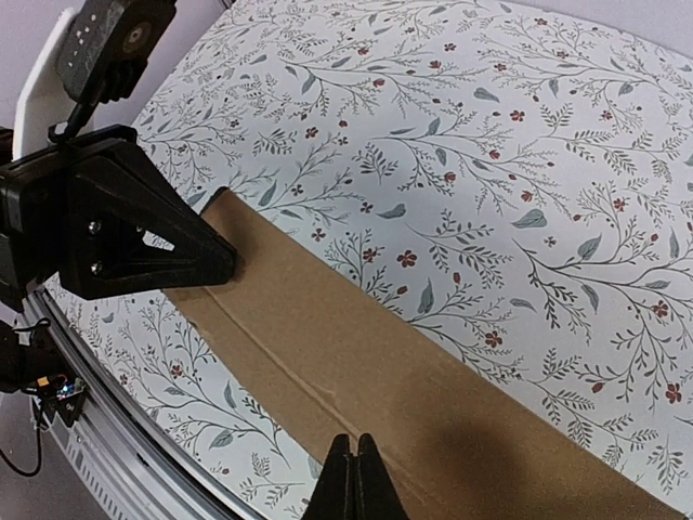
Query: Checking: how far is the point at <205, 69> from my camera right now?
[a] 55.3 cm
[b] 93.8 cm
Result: [a] 55.3 cm
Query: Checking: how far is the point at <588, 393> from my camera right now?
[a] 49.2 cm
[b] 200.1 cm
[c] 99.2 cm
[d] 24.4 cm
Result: [d] 24.4 cm
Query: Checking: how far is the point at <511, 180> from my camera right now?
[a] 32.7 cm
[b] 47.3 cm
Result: [a] 32.7 cm
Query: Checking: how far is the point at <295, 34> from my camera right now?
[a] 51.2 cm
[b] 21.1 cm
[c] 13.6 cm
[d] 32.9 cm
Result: [a] 51.2 cm
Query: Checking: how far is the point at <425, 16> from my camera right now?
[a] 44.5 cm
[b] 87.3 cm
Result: [a] 44.5 cm
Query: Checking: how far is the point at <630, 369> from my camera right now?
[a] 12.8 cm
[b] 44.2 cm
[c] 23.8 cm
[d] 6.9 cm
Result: [c] 23.8 cm
